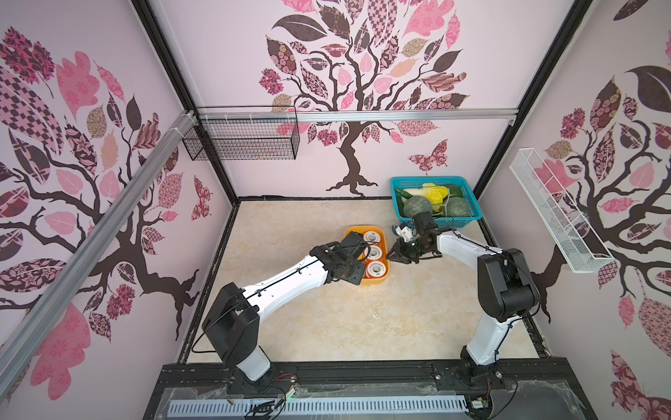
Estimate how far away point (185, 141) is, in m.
0.834
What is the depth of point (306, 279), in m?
0.530
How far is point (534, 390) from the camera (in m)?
0.732
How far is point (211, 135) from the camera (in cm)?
108.1
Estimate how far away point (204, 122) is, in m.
0.930
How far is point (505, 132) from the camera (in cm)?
100.5
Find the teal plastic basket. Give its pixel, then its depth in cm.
(398, 182), 118.3 cm
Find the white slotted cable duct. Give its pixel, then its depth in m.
(397, 405), 0.716 m
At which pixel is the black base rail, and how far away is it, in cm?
(517, 390), 72.8 cm
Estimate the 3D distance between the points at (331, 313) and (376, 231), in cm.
36.6
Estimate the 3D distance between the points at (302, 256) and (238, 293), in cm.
58.0
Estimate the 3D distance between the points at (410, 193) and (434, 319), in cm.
54.0
